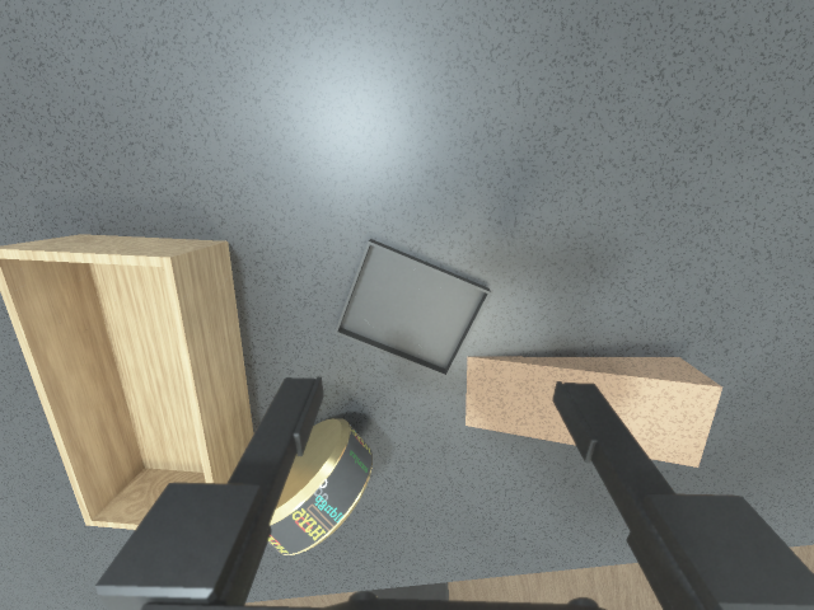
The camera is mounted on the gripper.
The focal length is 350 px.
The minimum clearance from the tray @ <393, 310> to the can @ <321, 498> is 0.058 m.
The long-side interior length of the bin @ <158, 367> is 0.194 m.
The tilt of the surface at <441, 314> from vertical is 90°.
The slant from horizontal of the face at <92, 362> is 90°.
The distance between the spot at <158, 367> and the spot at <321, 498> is 0.166 m.
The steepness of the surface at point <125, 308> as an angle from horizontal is 0°.
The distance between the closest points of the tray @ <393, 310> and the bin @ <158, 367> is 0.074 m.
